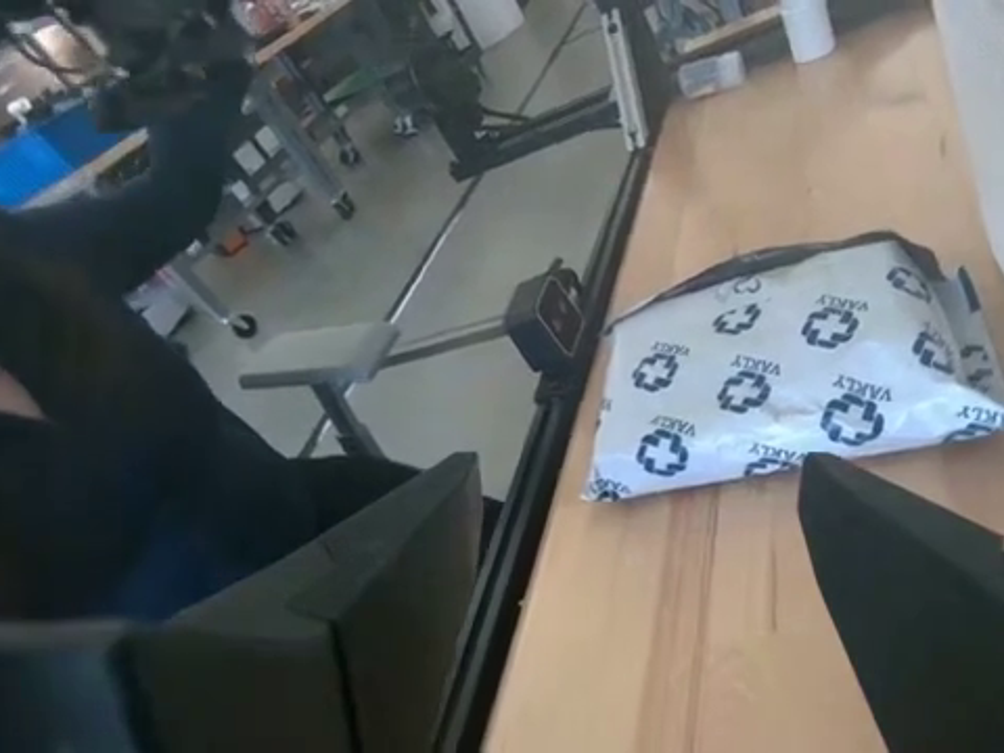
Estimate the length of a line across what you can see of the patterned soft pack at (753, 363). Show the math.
Real span ≈ 18.2 cm
Endpoints: (606, 389), (983, 324)
Span in pixels = √((983 − 606)² + (389 − 324)²) = 383 px
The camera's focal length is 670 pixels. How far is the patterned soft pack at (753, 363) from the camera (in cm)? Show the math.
Depth = focal length × real span ÷ span in pixels = 670 × 18.2 ÷ 383 = 31.8 cm
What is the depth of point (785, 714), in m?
0.233
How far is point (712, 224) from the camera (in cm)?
51.3
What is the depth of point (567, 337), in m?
0.439
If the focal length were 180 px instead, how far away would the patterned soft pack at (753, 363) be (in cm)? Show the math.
Depth = focal length × real span ÷ span in pixels = 180 × 18.2 ÷ 383 = 8.6 cm
